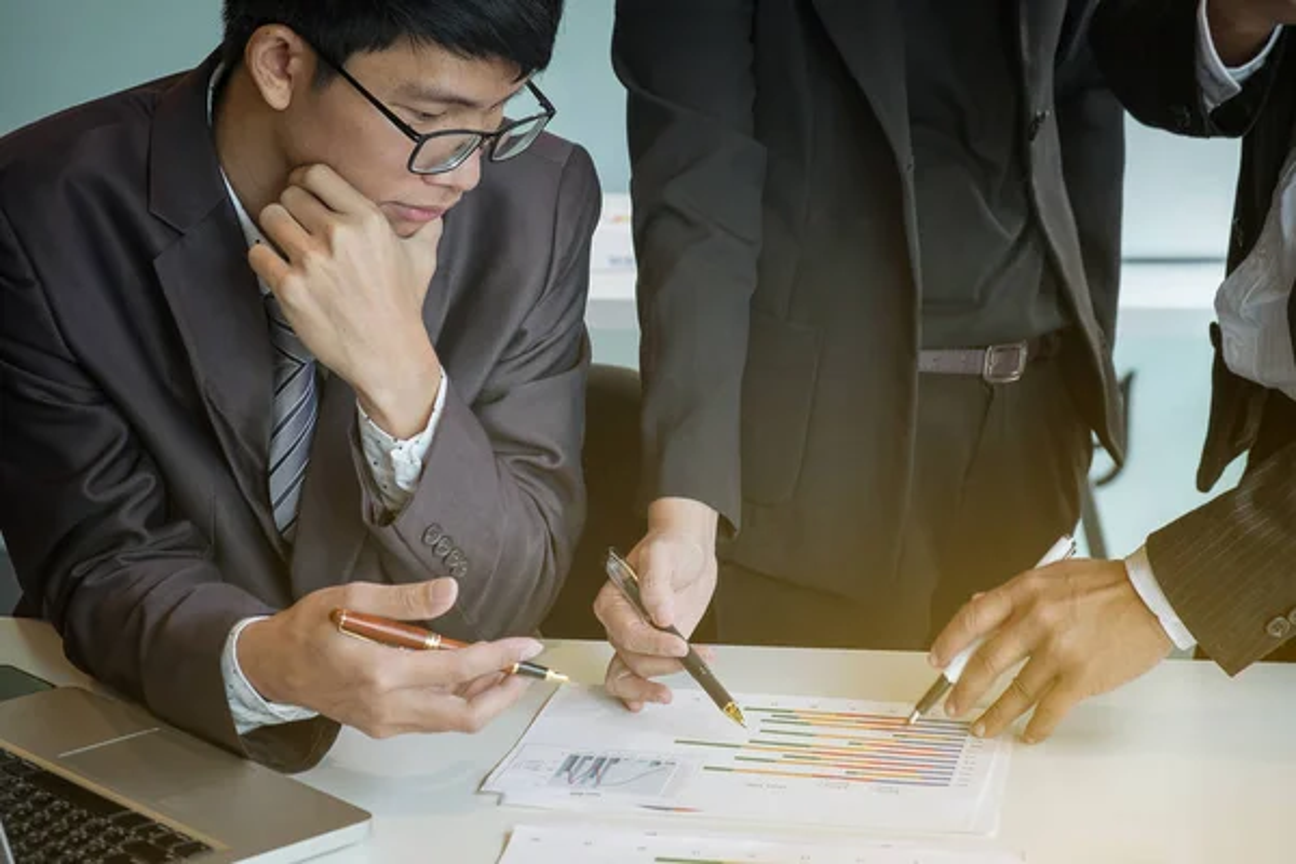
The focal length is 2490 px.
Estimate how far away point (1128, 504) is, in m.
1.98
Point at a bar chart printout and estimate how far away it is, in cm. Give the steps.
Pixel: (759, 765)
Opposite edges: (513, 752), (1005, 774)
Size in pixels = √((1005 − 513)² + (774 − 752)²) = 492 px
Physical size ≈ 28.9 cm
Depth = focal length × physical size ÷ size in pixels = 2490 × 28.9 ÷ 492 = 146.3 cm
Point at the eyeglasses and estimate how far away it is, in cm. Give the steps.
Pixel: (459, 139)
Opposite edges: (320, 59), (532, 143)
Size in pixels = √((532 − 320)² + (143 − 59)²) = 228 px
Physical size ≈ 14.6 cm
Depth = focal length × physical size ÷ size in pixels = 2490 × 14.6 ÷ 228 = 159.4 cm
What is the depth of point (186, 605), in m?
1.57
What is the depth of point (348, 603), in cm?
144.7
